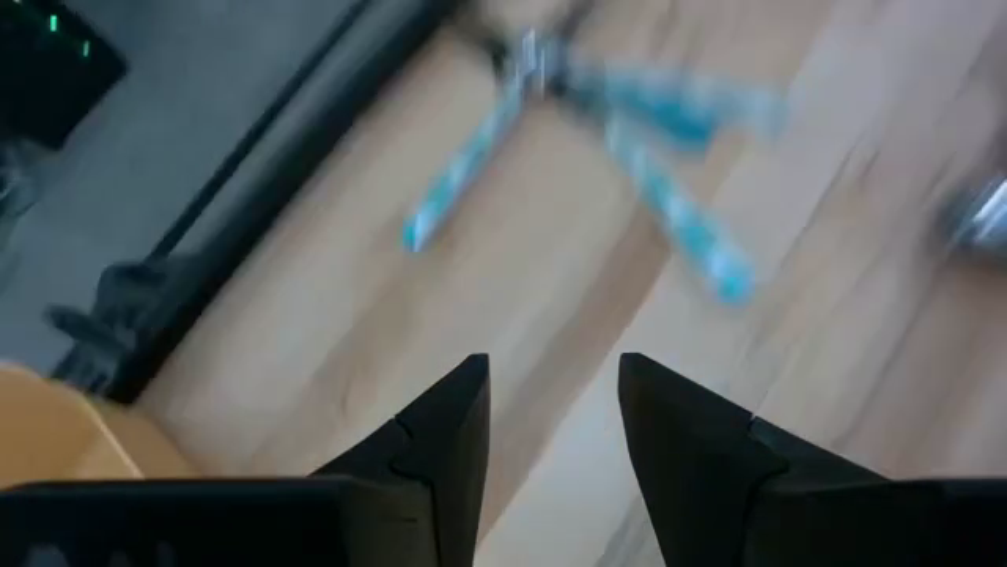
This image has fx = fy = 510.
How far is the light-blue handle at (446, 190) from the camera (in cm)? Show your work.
Real size ≈ 12.2 cm
Edges: (404, 247), (525, 87)
Size in pixels = √((525 - 404)² + (247 - 87)²) = 201 px
Depth = focal length × real size / size in pixels = 510 × 12.2 / 201 = 31.0 cm
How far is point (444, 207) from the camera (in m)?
0.292
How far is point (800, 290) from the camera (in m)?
0.225
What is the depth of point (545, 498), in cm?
22.2
